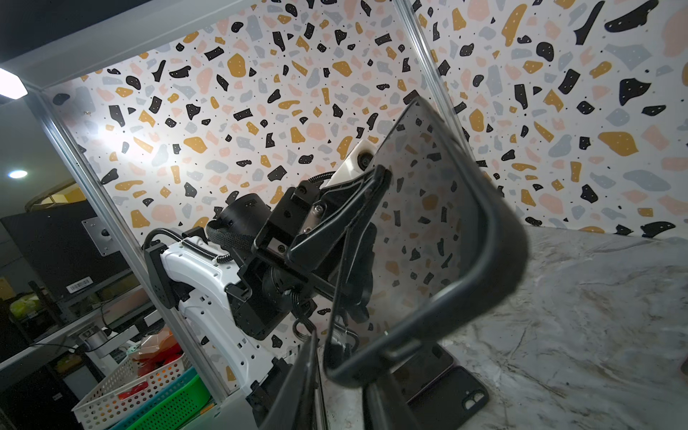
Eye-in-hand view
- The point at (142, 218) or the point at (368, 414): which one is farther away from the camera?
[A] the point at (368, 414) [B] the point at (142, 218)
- [B]
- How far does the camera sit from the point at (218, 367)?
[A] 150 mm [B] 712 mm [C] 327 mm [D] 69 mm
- [B]
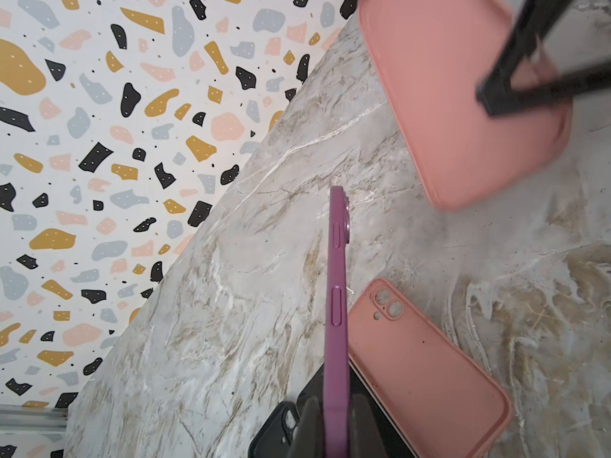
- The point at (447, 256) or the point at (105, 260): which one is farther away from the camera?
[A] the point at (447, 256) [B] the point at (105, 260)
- [B]
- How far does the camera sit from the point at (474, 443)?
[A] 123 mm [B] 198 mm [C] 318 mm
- [B]
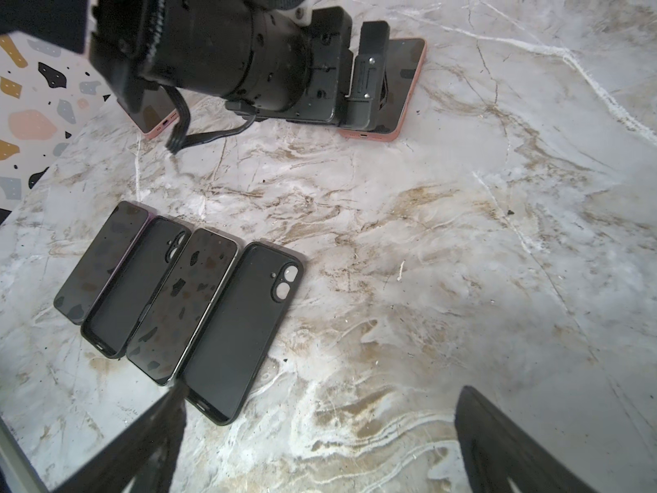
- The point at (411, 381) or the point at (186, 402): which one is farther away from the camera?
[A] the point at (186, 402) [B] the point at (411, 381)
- [A]
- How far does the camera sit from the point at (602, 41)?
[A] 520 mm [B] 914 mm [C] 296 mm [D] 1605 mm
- [C]
